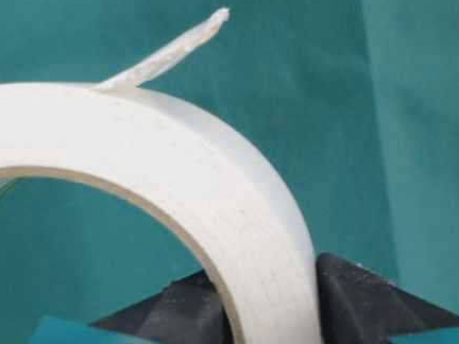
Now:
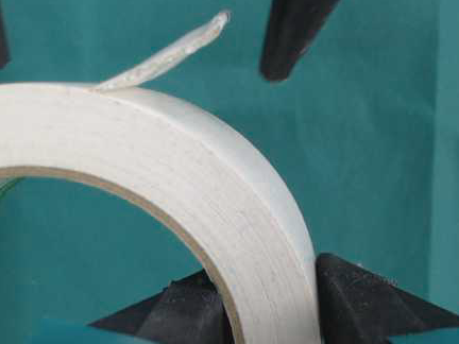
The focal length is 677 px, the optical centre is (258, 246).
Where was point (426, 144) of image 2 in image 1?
[366, 102]
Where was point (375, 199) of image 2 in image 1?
[318, 172]
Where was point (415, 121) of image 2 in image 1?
[350, 78]
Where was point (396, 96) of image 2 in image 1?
[323, 53]
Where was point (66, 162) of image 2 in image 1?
moved
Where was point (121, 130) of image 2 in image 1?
moved
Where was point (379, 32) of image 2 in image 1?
out of view
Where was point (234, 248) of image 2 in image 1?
moved
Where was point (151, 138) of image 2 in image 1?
moved
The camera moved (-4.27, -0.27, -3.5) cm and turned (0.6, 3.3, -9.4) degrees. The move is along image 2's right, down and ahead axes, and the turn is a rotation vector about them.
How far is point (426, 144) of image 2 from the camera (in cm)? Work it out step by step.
In image 1: (366, 102)
Lens distortion: small
Without the rotation = (366, 102) rotated by (-0.6, -3.3, 9.4) degrees = (348, 127)
Disparity in x = 348 − 426 = -78 px
Pixels from centre = 348 − 258 = 90 px
Depth = (focal length × move right − pixels from centre × move ahead) ÷ disparity = (677 × (-4.27) − 90 × (-3.5)) ÷ (-78) = (-2890.79 − (-315)) ÷ (-78) = -2575.79 ÷ (-78) = 33.0 cm
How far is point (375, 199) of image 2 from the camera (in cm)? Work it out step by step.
In image 1: (318, 172)
Lens distortion: small
Without the rotation = (318, 172) rotated by (-0.6, -3.3, 9.4) degrees = (290, 187)
Disparity in x = 290 − 375 = -85 px
Pixels from centre = 290 − 258 = 32 px
Depth = (focal length × move right − pixels from centre × move ahead) ÷ disparity = (677 × (-4.27) − 32 × (-3.5)) ÷ (-85) = (-2890.79 − (-112)) ÷ (-85) = -2778.79 ÷ (-85) = 32.7 cm
